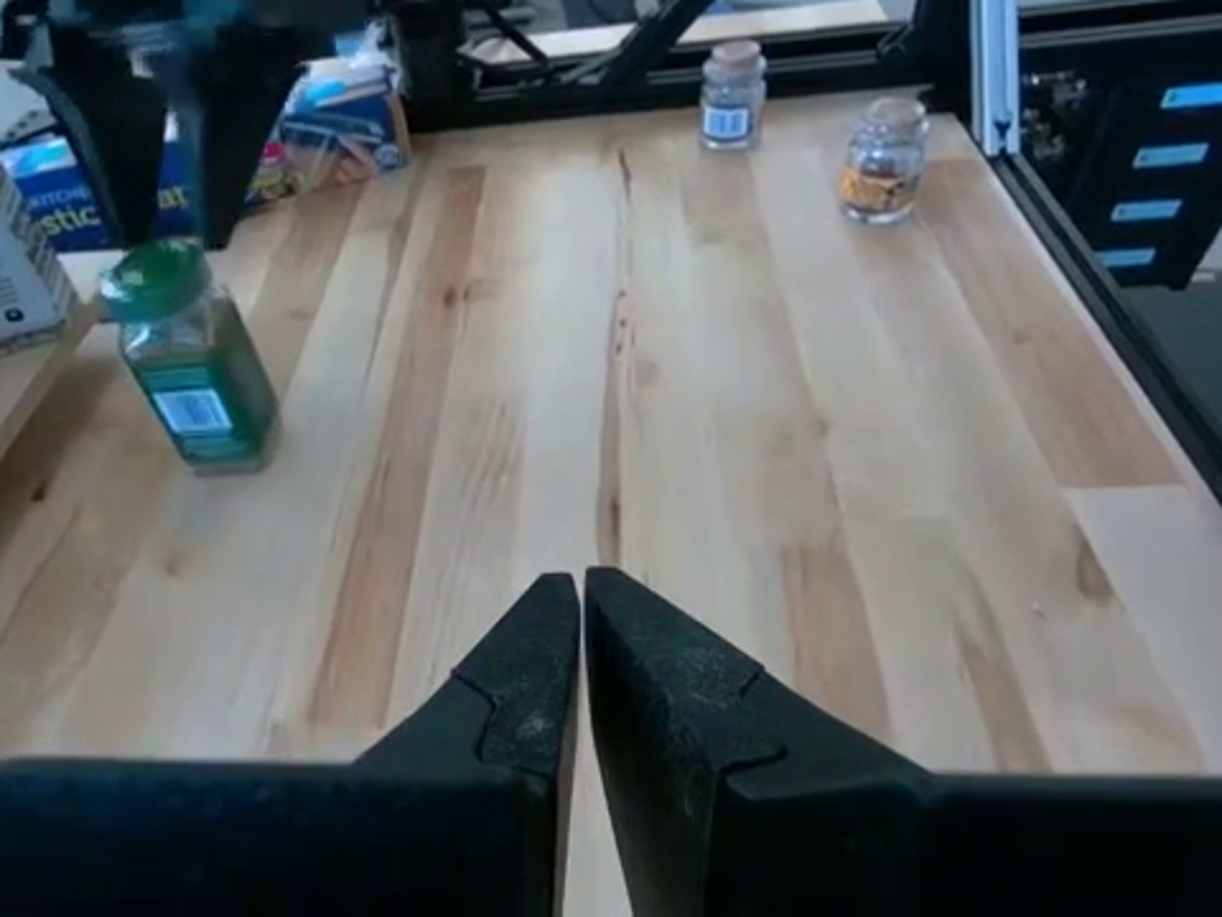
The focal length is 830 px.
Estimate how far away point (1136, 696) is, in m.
0.27
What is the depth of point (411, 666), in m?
0.32
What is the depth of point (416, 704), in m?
0.31
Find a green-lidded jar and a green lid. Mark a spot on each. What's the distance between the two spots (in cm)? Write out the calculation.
Green-lidded jar: at (187, 342), depth ≈ 34.6 cm
Green lid: at (151, 284), depth ≈ 33.3 cm
Gap in the image plane ≈ 2.4 cm
Depth gap = 34.6 − 33.3 = 1.3 cm
Straight-line distance = √(gap in the image plane² + depth gap²) = √(2.4² + 1.3²) = 2.7 cm
